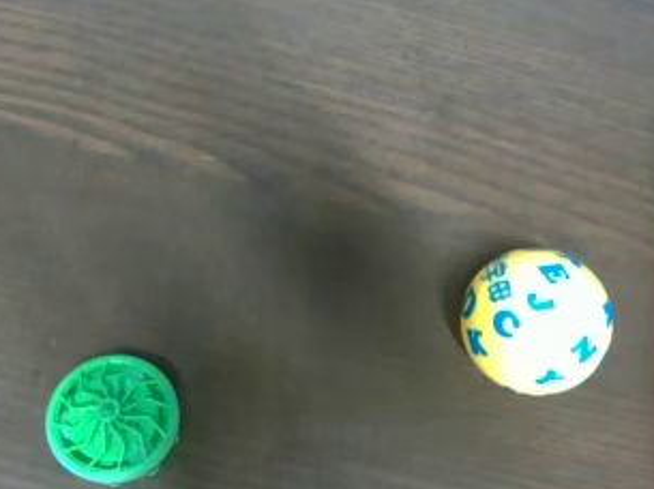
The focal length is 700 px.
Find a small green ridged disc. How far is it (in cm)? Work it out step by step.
Position in the image: (112, 404)
Edges: (49, 403), (176, 434)
Apparent size = √((176 − 49)² + (434 − 403)²) = 131 px
Real size ≈ 5.2 cm
Distance from the camera = focal length × real size / apparent size = 700 × 5.2 / 131 = 27.8 cm
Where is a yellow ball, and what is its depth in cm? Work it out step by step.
Position in the image: (537, 322)
Edges: (462, 321), (614, 321)
Apparent size = 614 − 462 = 152 px
Real size ≈ 6.3 cm
Distance from the camera = focal length × real size / apparent size = 700 × 6.3 / 152 = 29.0 cm
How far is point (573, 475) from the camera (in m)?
0.326
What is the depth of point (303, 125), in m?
0.374
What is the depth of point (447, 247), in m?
0.360
